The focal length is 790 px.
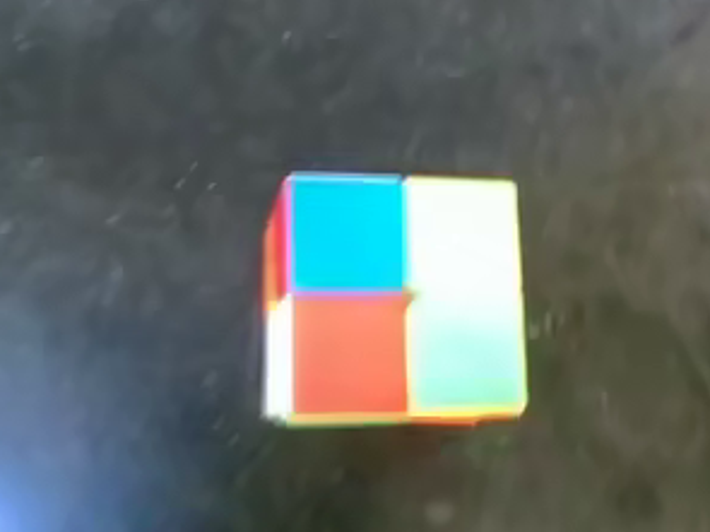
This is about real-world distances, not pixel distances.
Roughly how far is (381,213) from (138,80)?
0.291 feet

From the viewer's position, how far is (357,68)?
22.5 cm

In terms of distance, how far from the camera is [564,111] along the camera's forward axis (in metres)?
0.234

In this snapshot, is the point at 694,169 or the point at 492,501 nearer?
the point at 492,501

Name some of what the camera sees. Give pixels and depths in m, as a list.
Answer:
- cube [395, 297]: 0.162 m

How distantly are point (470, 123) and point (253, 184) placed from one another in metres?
0.065

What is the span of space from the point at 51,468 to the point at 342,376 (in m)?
0.082

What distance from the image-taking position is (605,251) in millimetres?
227

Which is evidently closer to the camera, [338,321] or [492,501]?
[338,321]

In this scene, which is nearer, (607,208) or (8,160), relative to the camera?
(8,160)

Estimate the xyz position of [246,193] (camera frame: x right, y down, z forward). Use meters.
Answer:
(-0.029, -0.019, 0.212)

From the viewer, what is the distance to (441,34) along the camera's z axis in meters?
0.232

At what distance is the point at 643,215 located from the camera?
0.232 metres

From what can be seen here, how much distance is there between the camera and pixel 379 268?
0.534 ft

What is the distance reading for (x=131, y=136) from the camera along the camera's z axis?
209mm

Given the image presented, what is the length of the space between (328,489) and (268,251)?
6.2 centimetres

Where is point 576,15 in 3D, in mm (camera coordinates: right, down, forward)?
(68, -77, 242)

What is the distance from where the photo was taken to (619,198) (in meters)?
0.231
